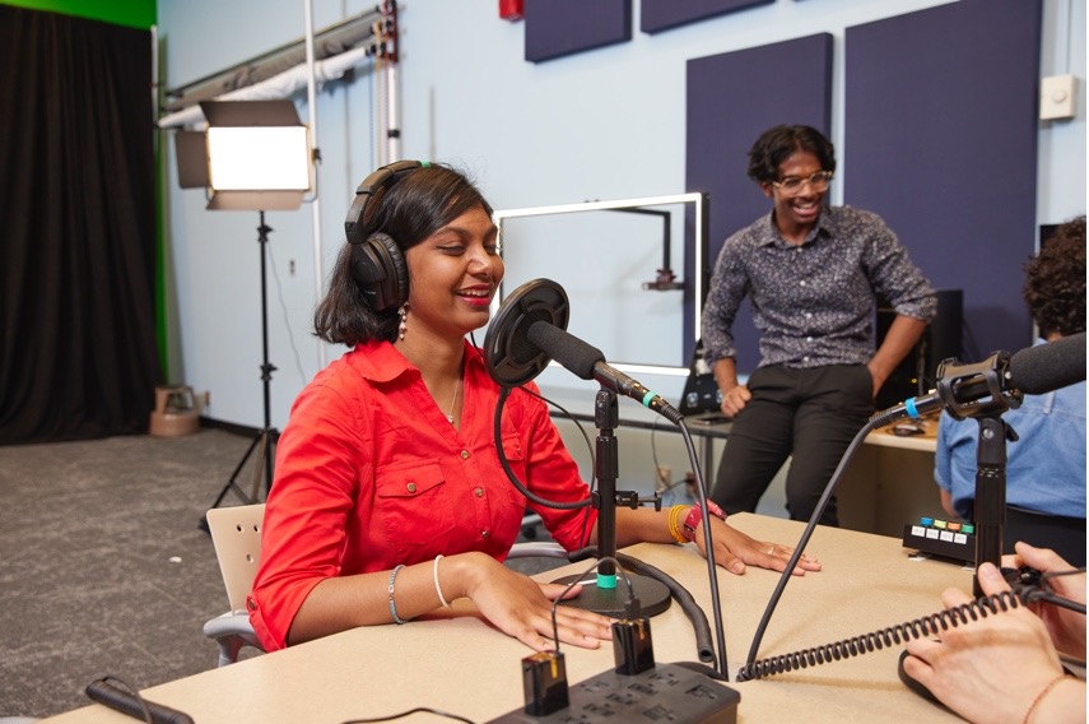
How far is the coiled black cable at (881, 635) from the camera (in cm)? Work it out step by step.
Edges: (737, 679), (1023, 598)
Real size parallel to the image plane ~ 29.1 cm
Size in the image = sqrt((1023 - 737)**2 + (679 - 598)**2) = 297 px
Focal length ~ 930 px
Depth = focal length * real size / size in the image = 930 * 29.1 / 297 = 91.1 cm
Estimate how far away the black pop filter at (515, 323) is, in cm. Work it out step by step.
Edges: (552, 280), (497, 384)
Real size parallel to the image plane ~ 13.7 cm
Size in the image = sqrt((552 - 497)**2 + (384 - 280)**2) = 118 px
Depth = focal length * real size / size in the image = 930 * 13.7 / 118 = 108.0 cm
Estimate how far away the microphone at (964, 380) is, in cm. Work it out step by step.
Edges: (872, 416), (1086, 367)
Real size parallel to the image plane ~ 19.3 cm
Size in the image = sqrt((1086 - 872)**2 + (416 - 367)**2) = 220 px
Depth = focal length * real size / size in the image = 930 * 19.3 / 220 = 81.6 cm
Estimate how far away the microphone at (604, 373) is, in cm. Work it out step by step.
Edges: (528, 327), (683, 419)
Real size parallel to the image plane ~ 20.0 cm
Size in the image = sqrt((683 - 528)**2 + (419 - 327)**2) = 180 px
Depth = focal length * real size / size in the image = 930 * 20.0 / 180 = 103.3 cm
